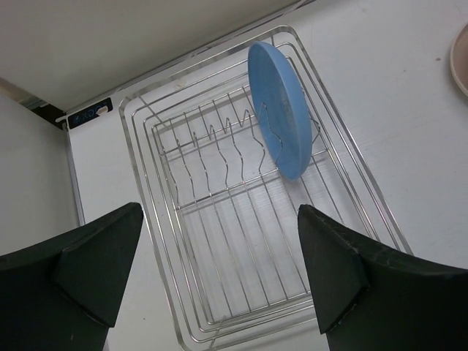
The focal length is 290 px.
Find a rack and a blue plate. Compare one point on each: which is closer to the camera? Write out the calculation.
Rack: at (221, 206), depth: about 50.3 cm
Blue plate: at (283, 128), depth: about 44.1 cm
Compare the depths: 44.1 < 50.3
Closer: blue plate
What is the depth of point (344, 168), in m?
0.472
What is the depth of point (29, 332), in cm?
7.1
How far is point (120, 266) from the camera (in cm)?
12.3
